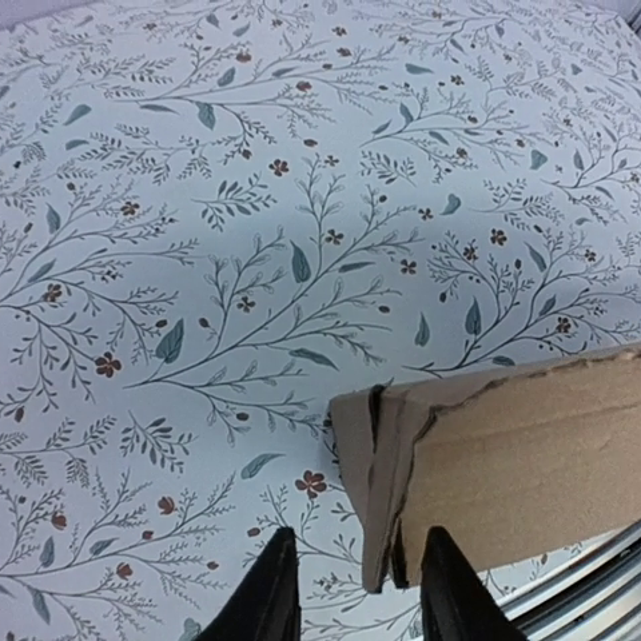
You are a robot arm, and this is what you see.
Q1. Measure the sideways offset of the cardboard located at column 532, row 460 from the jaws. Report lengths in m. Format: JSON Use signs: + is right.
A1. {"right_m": 0.048}

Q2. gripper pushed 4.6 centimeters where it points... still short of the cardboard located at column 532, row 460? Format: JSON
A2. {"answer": false}

